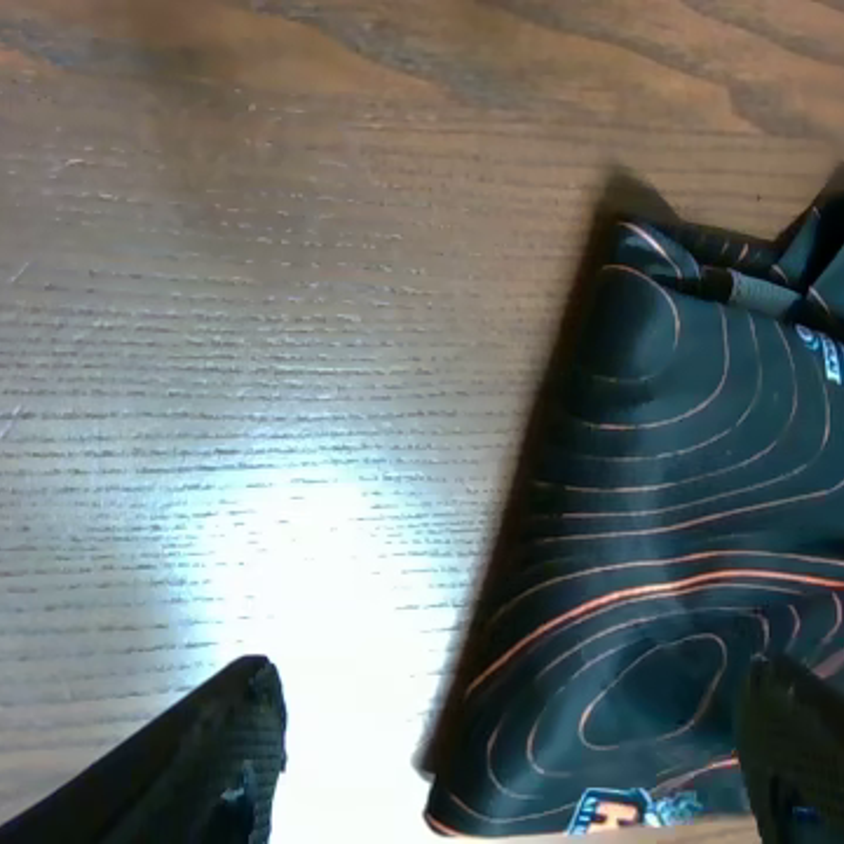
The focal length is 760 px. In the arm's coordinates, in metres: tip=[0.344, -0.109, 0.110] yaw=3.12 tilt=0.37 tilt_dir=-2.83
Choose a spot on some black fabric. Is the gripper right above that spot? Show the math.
Black fabric: at (805, 507)
Spot straight below the gripper: (353, 406)
Error right in the picture ≈ 0.127 m
Error up in the picture ≈ -0.035 m
Picture right, in the arm's axes = (cos(yaw), sin(yaw)) = (cos(3.12), sin(3.12)) = (-1.000, 0.022)
Picture up, in the arm's axes = (-sin(yaw), cos(yaw)) = (-0.022, -1.000)
Move = error right × picture right + error up × picture up = 0.127 × (-1.000, 0.022) + (-0.035) × (-0.022, -1.000) = (-0.126, 0.038) m
Target = tip + move = (0.344, -0.109) + (-0.126, 0.038) = (0.218, -0.071) m
Length of the move = √((-0.126)² + 0.038²) = 0.132 m
Lined up (within 0.02 m)? 0.132 ≥ 0.02, so no
